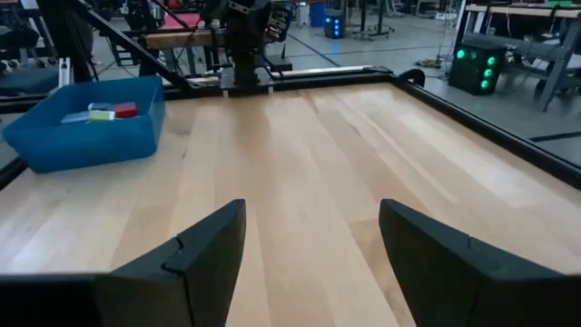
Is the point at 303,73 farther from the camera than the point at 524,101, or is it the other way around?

point at 524,101

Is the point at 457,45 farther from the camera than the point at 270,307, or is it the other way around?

point at 457,45

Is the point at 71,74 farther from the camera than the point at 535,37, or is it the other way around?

point at 535,37

